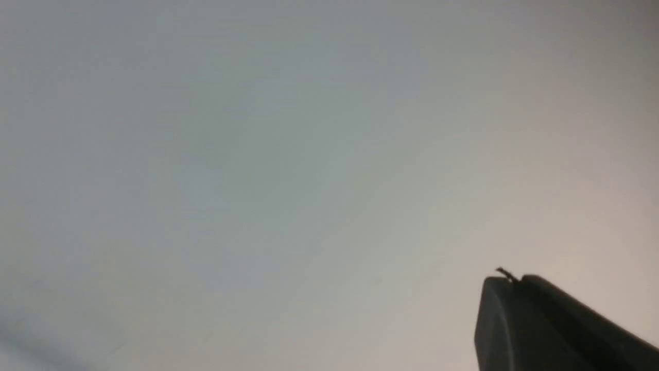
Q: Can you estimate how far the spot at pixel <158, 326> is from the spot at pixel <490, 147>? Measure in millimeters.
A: 606
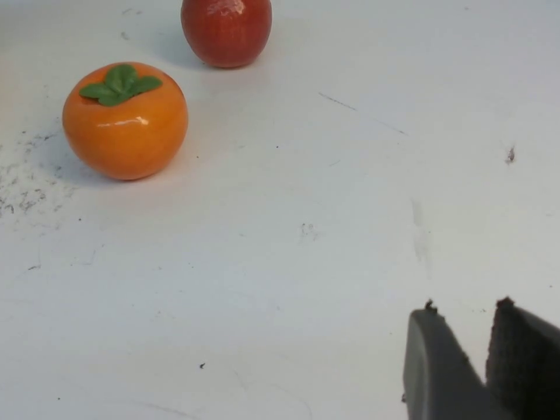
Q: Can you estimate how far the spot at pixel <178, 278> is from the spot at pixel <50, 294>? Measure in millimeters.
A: 71
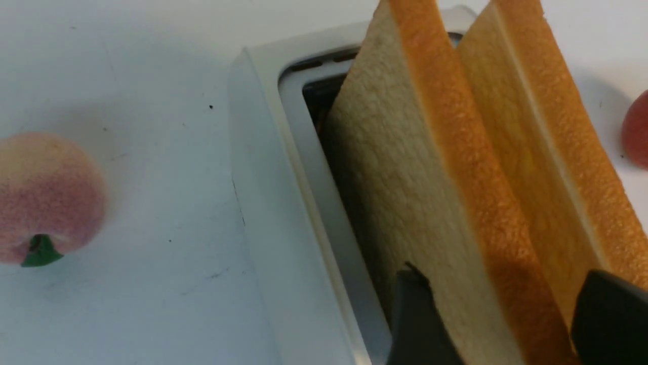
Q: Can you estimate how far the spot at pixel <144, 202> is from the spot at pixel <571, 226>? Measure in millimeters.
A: 261
